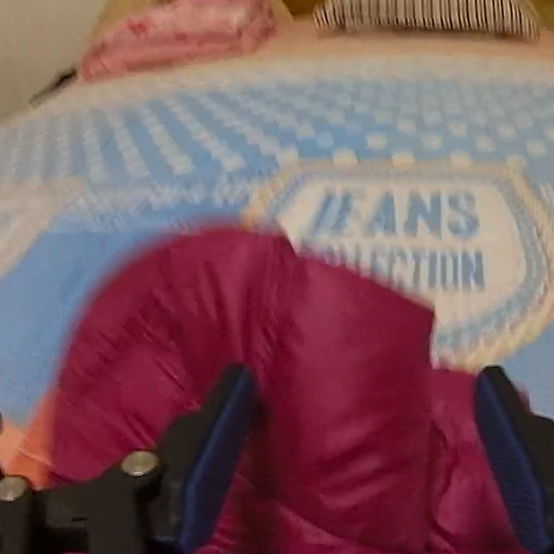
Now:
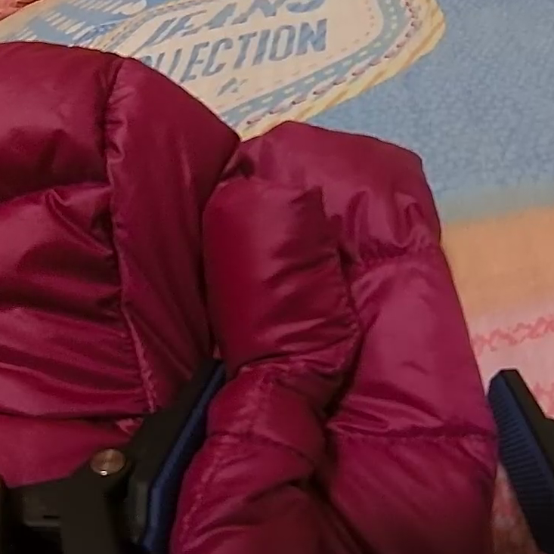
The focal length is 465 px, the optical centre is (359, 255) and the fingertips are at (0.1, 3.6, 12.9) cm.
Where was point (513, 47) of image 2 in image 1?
out of view
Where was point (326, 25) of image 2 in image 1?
[482, 259]
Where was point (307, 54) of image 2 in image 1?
[472, 291]
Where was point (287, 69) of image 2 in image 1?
[459, 306]
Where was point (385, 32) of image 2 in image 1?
[529, 279]
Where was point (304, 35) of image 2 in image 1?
[466, 267]
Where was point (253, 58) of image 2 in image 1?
[428, 283]
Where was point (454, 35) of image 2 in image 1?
out of view
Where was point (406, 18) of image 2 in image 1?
[543, 266]
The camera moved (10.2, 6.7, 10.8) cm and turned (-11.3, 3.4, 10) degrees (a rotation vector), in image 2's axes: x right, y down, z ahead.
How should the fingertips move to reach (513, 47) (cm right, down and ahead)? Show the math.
Same point in image 1: out of view, so can't triangulate
Estimated depth ≈ 24.8 cm
Right of the camera ≈ 9.3 cm
Down from the camera ≈ -12.5 cm
From the fingertips = (right, down, depth) - fingertips = (9.3, -12.5, 24.8) - (0.1, 3.6, 12.9) = (9.2, -16.1, 11.9) cm
Between the fingers? no
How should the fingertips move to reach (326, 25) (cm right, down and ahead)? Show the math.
Same point in image 1: (482, 259)
Lens distortion: too large to triangulate
Estimated depth ≈ 30.0 cm
Right of the camera ≈ -2.4 cm
Down from the camera ≈ -16.3 cm
From the fingertips = (right, down, depth) - fingertips = (-2.4, -16.3, 30.0) - (0.1, 3.6, 12.9) = (-2.5, -19.9, 17.1) cm
Between the fingers? no
